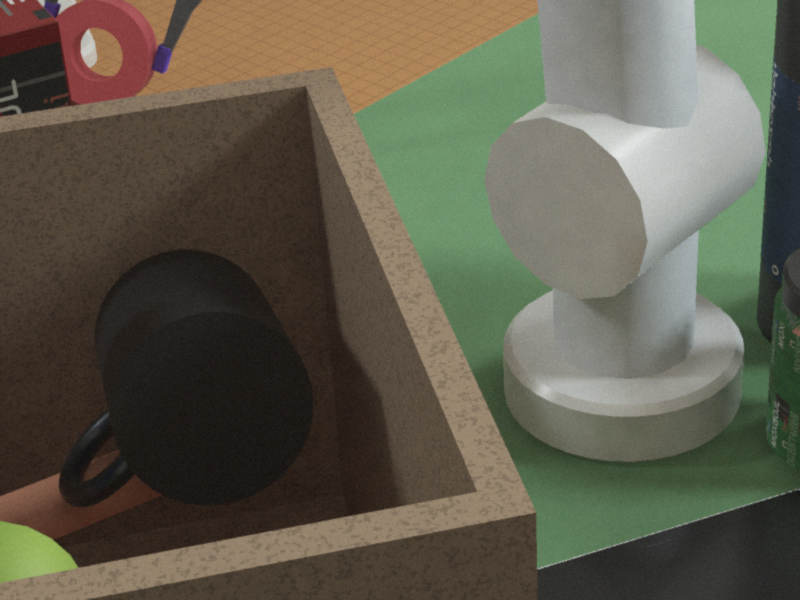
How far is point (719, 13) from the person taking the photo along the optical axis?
1307 mm

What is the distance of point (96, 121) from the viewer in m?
0.75

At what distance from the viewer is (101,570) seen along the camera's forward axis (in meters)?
0.52

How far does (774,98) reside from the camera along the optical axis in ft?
2.97

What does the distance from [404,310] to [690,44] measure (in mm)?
265

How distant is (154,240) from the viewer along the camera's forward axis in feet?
2.57

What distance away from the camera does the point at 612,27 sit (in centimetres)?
79.5

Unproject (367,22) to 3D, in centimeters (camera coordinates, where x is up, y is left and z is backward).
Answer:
(49.8, 5.8, -331.7)

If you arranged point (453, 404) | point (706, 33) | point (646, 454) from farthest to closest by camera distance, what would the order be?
point (706, 33) > point (646, 454) > point (453, 404)

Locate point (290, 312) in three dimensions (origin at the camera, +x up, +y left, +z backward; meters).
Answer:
(-0.006, 0.049, -0.819)

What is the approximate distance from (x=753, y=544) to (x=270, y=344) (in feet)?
0.87

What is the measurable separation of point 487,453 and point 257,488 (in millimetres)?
173

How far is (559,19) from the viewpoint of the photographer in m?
0.81

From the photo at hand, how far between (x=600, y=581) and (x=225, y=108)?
0.26 metres

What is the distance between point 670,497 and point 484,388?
12.5cm

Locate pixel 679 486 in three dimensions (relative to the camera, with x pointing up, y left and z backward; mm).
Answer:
(-88, -133, -877)

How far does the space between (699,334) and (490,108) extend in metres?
0.33

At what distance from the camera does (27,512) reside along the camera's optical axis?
751 mm

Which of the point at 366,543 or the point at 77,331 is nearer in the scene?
the point at 366,543

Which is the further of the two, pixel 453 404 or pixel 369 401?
pixel 369 401

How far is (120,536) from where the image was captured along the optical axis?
86.4cm

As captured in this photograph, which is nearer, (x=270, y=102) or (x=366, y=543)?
(x=366, y=543)

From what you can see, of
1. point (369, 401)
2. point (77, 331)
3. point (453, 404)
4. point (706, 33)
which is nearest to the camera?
point (453, 404)
